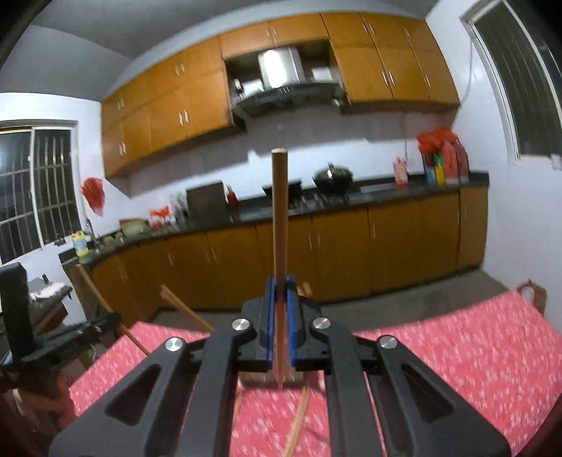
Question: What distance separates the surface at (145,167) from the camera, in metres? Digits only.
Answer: 2.069

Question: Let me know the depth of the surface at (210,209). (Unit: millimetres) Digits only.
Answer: 2026

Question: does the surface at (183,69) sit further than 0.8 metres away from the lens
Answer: Yes.

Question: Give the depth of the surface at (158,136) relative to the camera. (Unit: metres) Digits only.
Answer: 1.601

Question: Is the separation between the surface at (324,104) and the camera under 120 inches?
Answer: Yes.

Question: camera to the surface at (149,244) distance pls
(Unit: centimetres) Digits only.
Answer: 163.6

